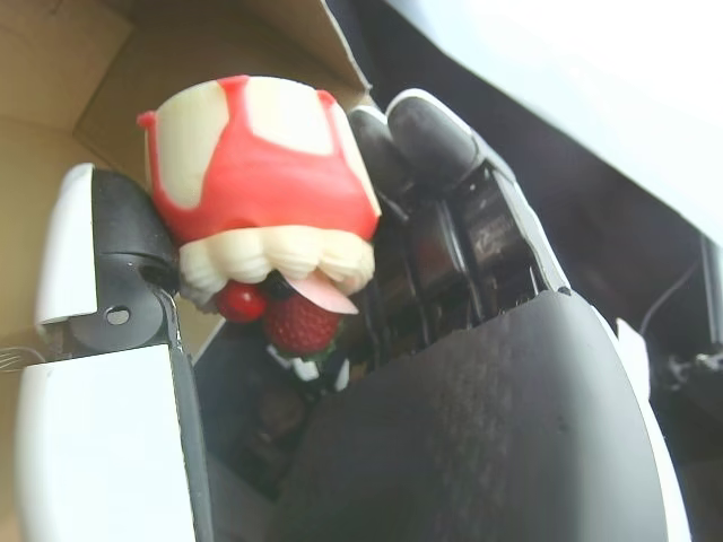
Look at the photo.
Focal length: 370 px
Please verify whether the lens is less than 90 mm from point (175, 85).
nope
